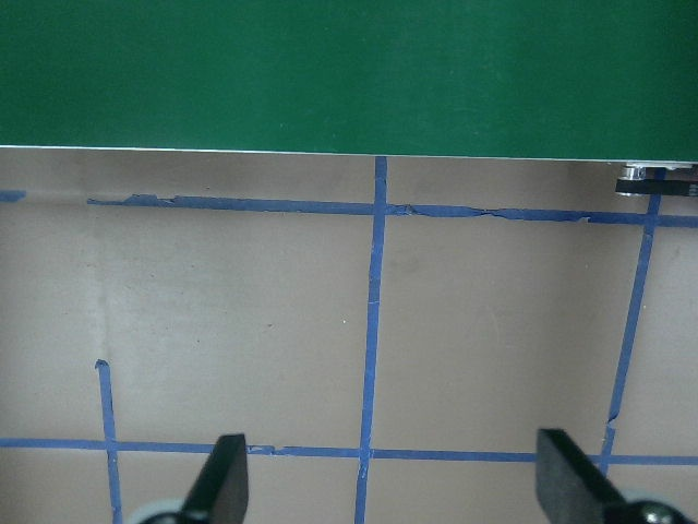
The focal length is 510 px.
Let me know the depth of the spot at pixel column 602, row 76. 34.5 cm.
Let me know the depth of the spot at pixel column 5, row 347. 46.2 cm.
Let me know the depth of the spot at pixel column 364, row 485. 50.2 cm.
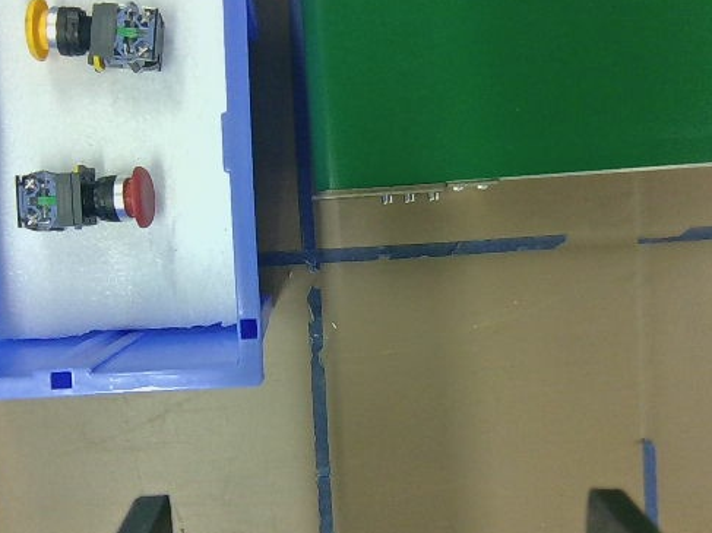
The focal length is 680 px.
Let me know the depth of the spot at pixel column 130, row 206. 41.5 cm.
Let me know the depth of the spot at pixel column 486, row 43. 41.5 cm.
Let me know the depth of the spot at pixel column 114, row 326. 44.2 cm.
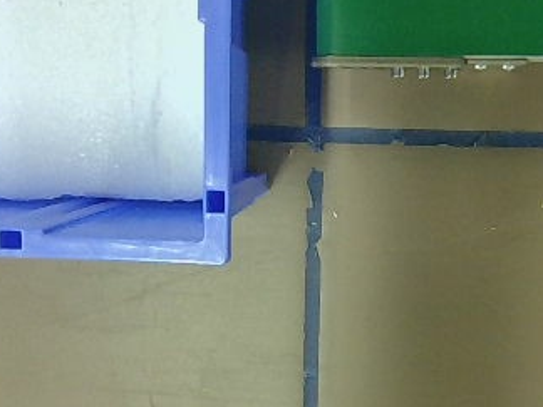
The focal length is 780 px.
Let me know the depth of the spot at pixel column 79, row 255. 36.9 cm.
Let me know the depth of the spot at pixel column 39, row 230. 37.4 cm.
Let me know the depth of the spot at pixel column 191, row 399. 51.8 cm.
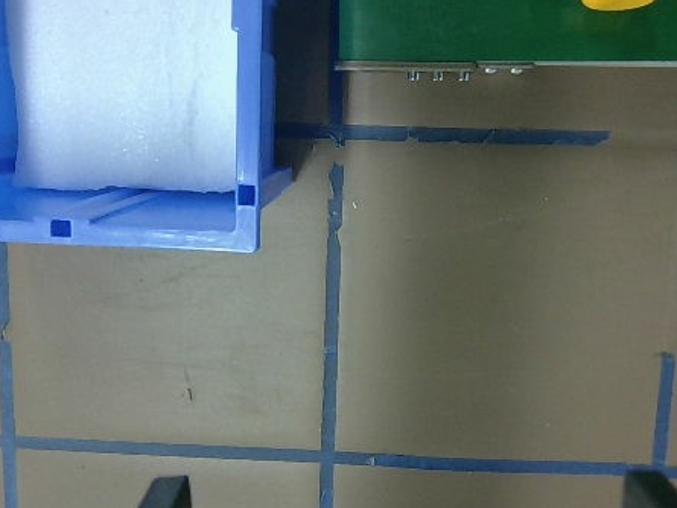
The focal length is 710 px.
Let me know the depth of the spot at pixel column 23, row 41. 45.0 cm.
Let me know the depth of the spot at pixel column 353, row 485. 53.0 cm.
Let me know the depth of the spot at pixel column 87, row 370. 52.4 cm.
